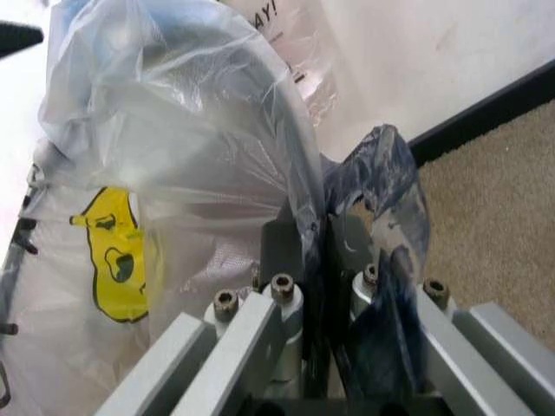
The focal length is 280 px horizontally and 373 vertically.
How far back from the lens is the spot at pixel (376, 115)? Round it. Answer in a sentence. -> It's 47 cm away.
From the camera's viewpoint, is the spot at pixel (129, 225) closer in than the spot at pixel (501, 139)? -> Yes
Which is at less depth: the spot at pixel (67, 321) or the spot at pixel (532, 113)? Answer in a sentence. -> The spot at pixel (67, 321) is in front.
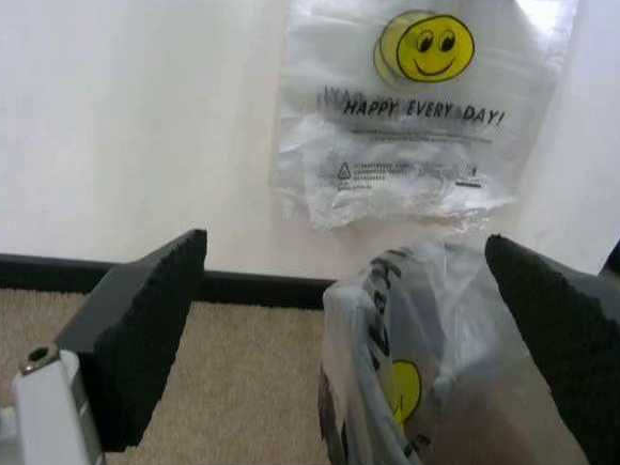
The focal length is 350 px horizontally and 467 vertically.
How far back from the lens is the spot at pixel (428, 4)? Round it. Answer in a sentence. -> It's 39 cm away.
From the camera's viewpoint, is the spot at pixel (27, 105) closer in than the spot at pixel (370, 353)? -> No
